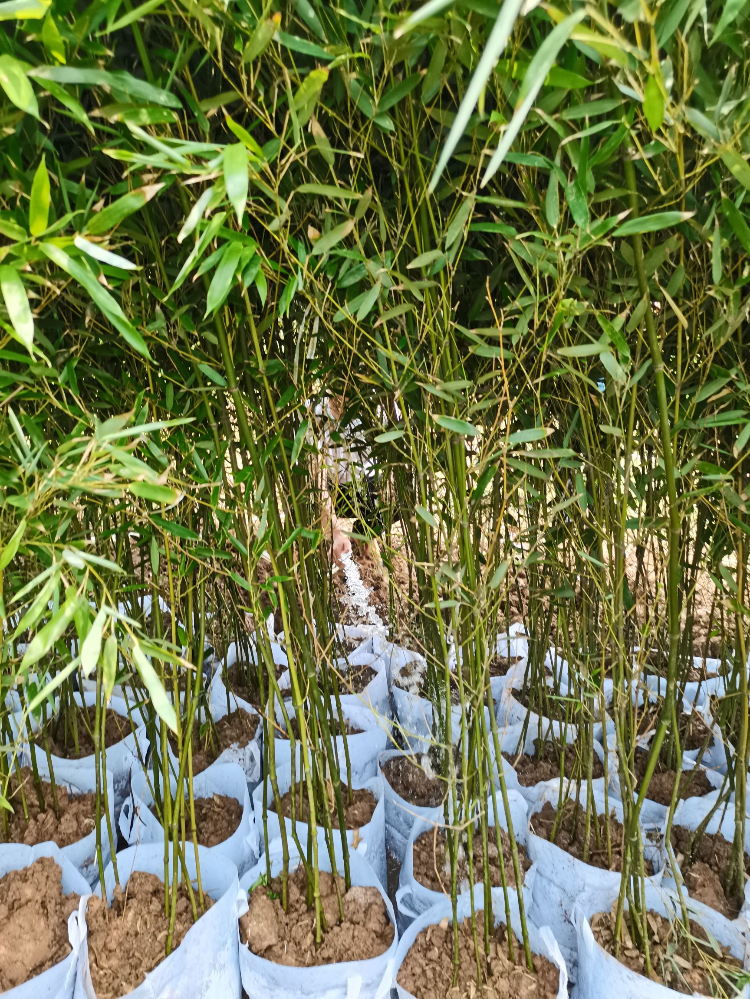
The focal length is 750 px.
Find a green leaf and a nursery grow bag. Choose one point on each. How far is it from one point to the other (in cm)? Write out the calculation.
Green leaf: at (532, 84), depth: about 49.5 cm
Nursery grow bag: at (202, 788), depth: about 145.2 cm
Offset across the image: about 94.4 cm
Depth offset = 145.2 - 49.5 = 95.7 cm
Total distance = sqrt(offset across the image^2 + depth offset^2) = sqrt(94.4^2 + 95.7^2) = 134.4 cm
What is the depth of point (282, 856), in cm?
125.0
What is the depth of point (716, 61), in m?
0.828
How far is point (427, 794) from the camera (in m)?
1.451
